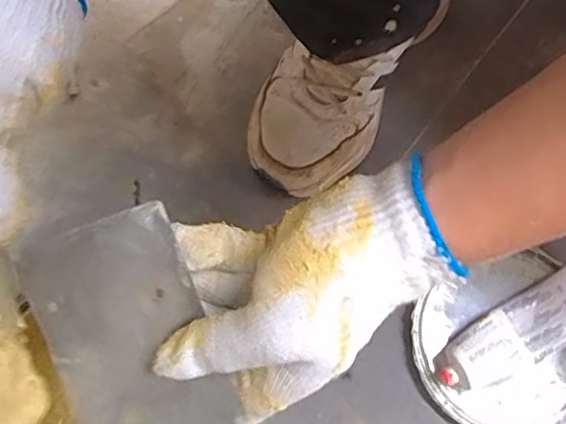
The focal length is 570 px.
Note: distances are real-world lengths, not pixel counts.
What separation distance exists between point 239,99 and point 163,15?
0.401 ft

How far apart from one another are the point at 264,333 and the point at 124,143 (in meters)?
0.348

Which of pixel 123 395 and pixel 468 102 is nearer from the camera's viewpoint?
pixel 123 395

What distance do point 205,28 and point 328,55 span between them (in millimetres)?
177

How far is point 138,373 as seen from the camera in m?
0.302

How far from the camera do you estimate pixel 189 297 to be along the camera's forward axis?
0.297m

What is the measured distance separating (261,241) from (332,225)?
0.066 metres

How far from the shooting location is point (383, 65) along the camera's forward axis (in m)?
0.463

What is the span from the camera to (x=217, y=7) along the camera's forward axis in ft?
1.879

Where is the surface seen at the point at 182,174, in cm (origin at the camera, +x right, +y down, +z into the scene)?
(-9.4, -3.8, 54.2)

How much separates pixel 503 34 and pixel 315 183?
24.8cm

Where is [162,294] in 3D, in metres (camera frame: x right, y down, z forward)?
(-0.059, 0.039, 0.296)

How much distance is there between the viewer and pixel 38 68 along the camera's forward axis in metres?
0.255

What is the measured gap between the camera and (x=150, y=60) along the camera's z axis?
56.1 cm

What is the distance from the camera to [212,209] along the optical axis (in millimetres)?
528

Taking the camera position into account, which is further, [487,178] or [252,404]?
[252,404]

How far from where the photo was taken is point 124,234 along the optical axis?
0.288 metres

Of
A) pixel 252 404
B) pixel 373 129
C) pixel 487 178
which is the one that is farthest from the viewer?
pixel 373 129

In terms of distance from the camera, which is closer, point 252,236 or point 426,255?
point 426,255

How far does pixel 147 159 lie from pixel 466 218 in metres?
0.370

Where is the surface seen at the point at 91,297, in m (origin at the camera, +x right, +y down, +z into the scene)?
(-0.093, 0.039, 0.293)

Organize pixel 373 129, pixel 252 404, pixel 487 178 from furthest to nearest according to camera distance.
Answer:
pixel 373 129, pixel 252 404, pixel 487 178

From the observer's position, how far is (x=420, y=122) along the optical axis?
0.533 meters
